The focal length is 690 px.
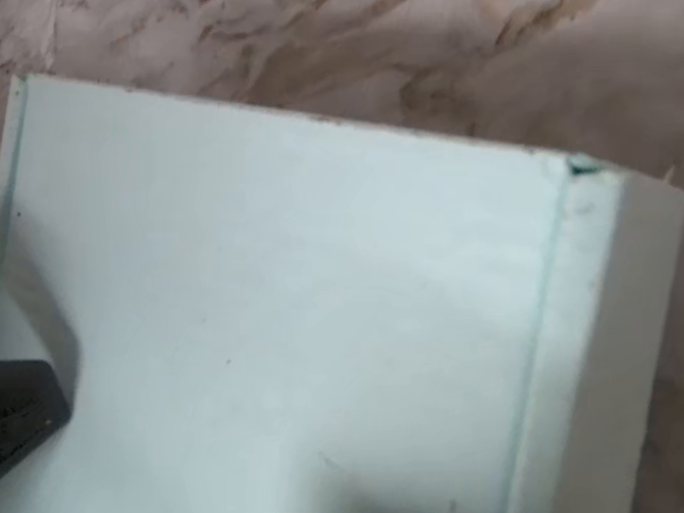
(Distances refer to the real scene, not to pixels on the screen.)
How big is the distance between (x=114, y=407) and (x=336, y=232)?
63 mm

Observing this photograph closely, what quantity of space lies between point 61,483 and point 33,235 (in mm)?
53

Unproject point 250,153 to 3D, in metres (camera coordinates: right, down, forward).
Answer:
(-0.016, -0.018, 0.126)

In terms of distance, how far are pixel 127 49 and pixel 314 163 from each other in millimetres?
162

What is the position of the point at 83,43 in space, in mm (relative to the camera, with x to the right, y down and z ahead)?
(-98, -77, 270)

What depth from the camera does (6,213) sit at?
17.7 centimetres

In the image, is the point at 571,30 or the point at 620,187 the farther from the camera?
the point at 571,30

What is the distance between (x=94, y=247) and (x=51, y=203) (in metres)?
0.021

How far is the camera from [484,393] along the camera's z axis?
0.093 m

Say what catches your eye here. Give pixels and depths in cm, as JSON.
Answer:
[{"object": "box", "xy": [277, 330], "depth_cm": 11.7}]

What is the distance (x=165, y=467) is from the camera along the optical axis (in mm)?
133

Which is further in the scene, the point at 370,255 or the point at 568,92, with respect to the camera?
the point at 568,92

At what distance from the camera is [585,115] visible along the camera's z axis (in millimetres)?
144

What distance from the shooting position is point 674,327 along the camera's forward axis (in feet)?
0.417

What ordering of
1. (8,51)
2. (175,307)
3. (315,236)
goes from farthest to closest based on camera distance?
(8,51) → (175,307) → (315,236)

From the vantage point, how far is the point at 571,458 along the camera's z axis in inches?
3.52

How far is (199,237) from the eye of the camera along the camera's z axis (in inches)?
5.20

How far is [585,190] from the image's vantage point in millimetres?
90
